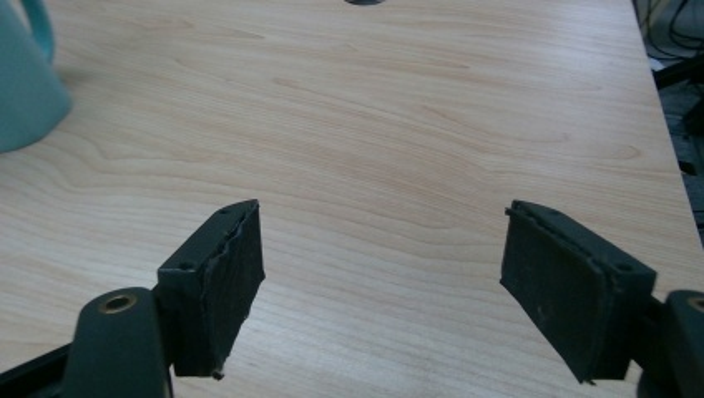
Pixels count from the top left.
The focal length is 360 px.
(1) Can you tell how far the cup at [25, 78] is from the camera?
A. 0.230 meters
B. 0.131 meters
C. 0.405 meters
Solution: A
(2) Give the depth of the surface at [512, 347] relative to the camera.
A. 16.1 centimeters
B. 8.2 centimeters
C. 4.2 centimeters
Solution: A
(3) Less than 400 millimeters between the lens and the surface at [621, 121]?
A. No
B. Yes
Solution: B
